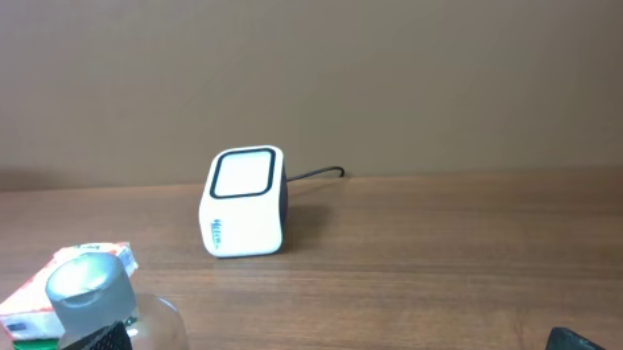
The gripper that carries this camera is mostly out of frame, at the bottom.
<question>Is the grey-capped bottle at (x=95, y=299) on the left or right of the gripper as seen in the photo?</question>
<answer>left</answer>
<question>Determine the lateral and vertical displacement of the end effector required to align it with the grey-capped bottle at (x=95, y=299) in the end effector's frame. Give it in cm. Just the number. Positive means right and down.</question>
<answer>-9.9, 4.1</answer>
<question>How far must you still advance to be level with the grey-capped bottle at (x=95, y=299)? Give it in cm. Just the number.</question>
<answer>6.7</answer>
